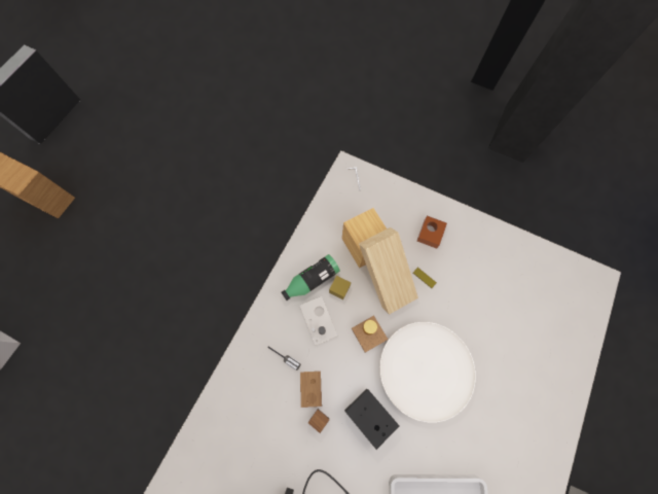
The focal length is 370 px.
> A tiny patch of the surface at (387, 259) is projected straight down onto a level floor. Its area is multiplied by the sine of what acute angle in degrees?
46°.
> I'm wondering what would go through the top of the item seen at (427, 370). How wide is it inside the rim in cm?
24.4 cm.
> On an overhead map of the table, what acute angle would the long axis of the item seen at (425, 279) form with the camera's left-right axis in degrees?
42°.
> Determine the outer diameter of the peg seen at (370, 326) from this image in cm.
3.5 cm.
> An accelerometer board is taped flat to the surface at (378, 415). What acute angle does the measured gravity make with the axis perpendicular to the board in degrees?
0°.
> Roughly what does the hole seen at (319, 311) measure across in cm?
2.8 cm.
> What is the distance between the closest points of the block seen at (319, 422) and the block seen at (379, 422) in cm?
4.2 cm.
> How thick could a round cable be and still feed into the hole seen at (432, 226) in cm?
3.2 cm.
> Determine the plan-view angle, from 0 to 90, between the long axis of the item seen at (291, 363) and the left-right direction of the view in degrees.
32°.
